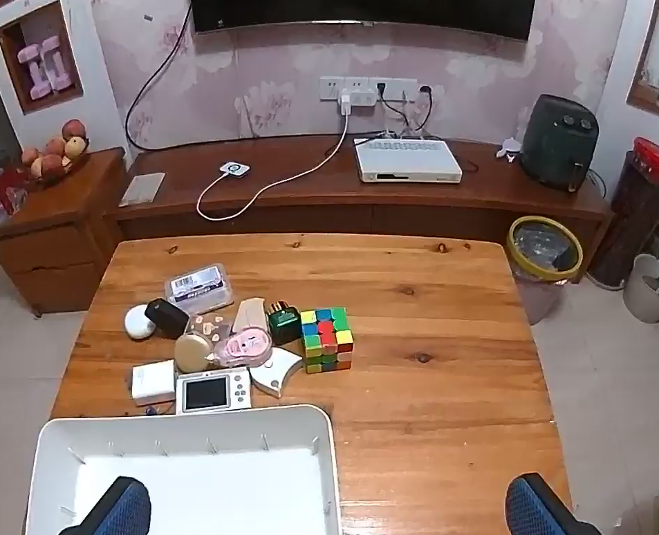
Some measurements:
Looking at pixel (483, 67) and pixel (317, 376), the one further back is pixel (483, 67).
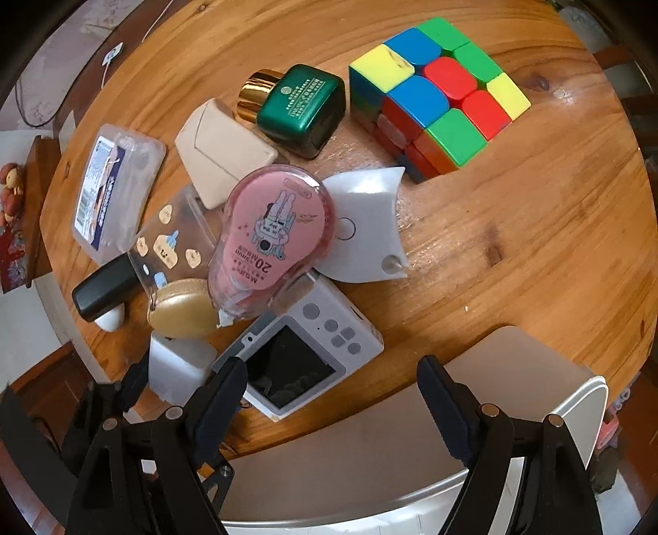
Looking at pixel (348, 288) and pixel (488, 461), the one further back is pixel (348, 288).
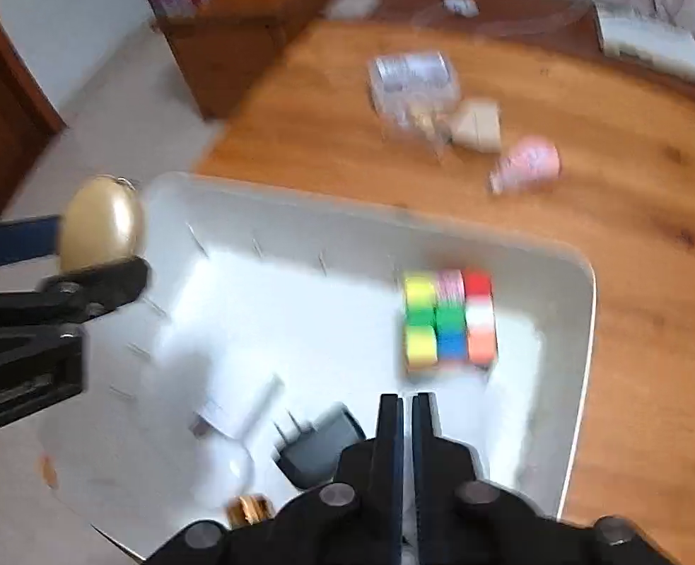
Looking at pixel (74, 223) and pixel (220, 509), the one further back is pixel (220, 509).
